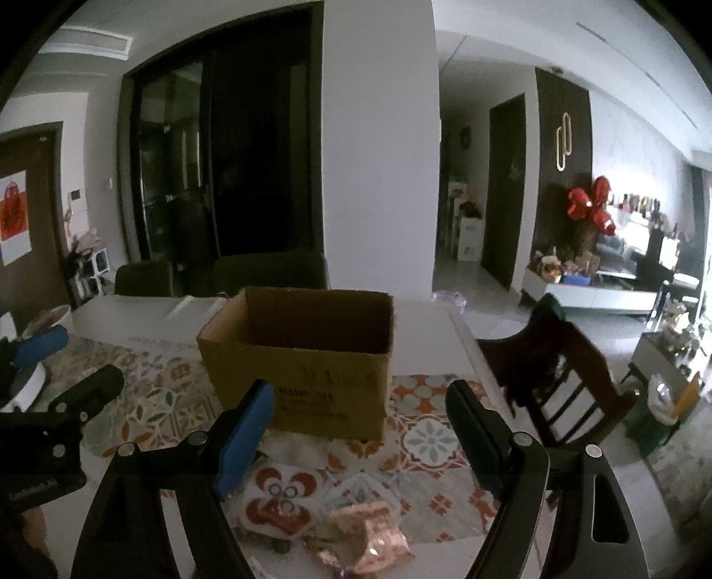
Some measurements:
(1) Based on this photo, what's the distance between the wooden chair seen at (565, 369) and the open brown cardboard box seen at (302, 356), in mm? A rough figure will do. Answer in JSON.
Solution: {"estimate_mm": 514}
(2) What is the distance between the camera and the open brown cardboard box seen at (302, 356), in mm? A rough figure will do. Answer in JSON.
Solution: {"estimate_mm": 270}
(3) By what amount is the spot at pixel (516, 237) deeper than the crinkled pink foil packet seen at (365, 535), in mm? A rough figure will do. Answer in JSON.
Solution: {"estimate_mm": 2171}
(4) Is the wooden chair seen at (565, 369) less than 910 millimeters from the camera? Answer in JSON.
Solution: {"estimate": true}
